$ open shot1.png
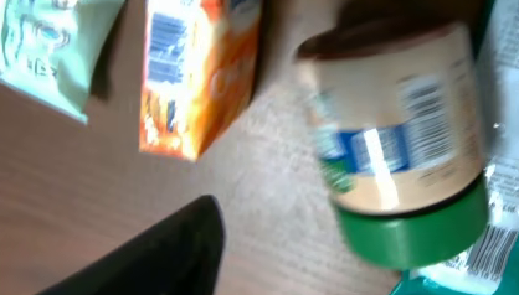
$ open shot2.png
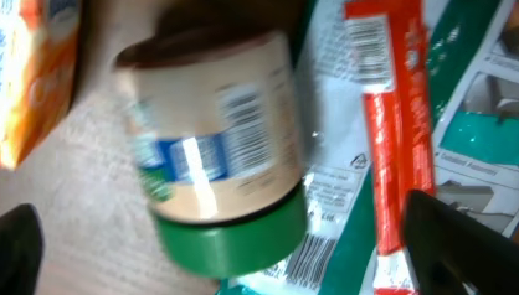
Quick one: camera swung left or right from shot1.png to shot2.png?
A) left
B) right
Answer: B
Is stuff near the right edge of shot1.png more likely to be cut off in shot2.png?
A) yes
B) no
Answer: B
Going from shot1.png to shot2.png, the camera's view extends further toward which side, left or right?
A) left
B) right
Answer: B
